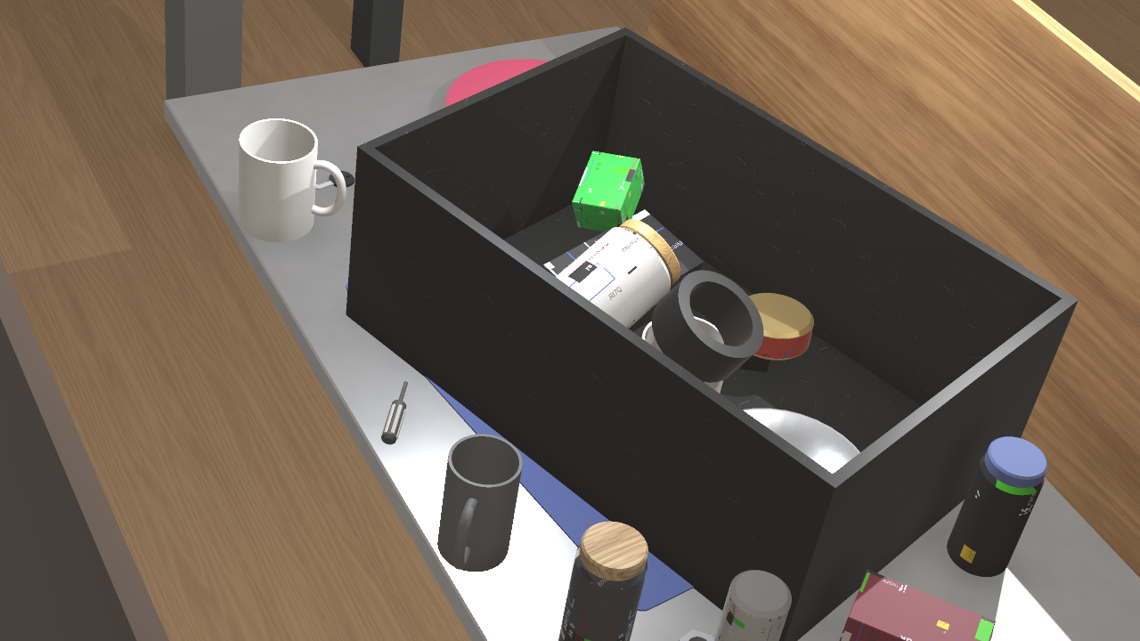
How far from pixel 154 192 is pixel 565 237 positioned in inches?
57.03

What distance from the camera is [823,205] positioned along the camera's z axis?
185.9 centimetres

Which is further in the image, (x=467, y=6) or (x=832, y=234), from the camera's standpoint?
(x=467, y=6)

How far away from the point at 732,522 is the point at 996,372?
288 millimetres

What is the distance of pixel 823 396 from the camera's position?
1.868 m

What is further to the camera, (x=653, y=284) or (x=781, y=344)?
(x=781, y=344)

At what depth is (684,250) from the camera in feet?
6.313

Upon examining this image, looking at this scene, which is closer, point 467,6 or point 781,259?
point 781,259

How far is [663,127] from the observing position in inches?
77.89

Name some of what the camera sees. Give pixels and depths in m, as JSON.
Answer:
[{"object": "can", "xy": [783, 326], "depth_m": 1.839}, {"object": "mug", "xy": [476, 506], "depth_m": 1.555}]

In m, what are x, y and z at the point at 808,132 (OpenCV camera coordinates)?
(0.296, -0.234, 2.167)

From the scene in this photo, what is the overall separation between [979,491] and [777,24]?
0.762 metres

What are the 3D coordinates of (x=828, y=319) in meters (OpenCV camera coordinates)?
(0.285, -0.001, 1.921)

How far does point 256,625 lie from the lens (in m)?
2.510

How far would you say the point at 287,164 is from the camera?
1.881 metres

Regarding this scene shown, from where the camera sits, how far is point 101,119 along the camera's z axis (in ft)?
11.132

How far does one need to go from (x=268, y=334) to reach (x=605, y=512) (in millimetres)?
1419

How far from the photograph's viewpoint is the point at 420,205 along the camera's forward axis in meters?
1.694
